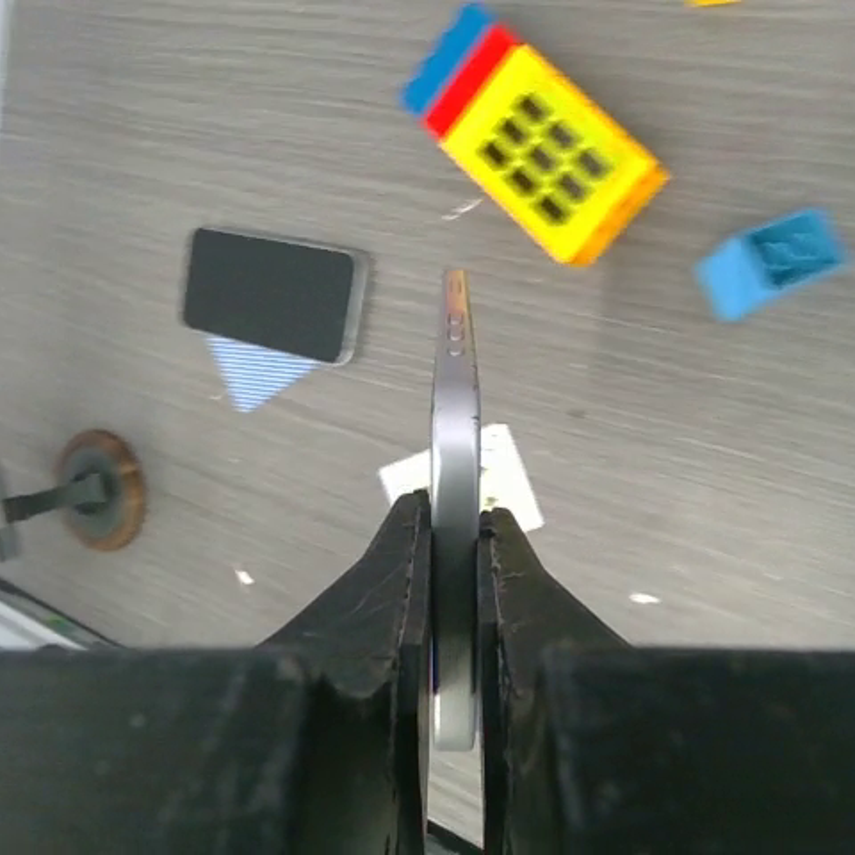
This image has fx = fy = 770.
(1) Assuming x increases rightward, does the phone near x=273, y=298 have a larger x-coordinate than the image's centre pixel?
Solution: no
(2) Would the phone near x=273, y=298 appear on the right or left if this photo were shown unmirrored?
Solution: left
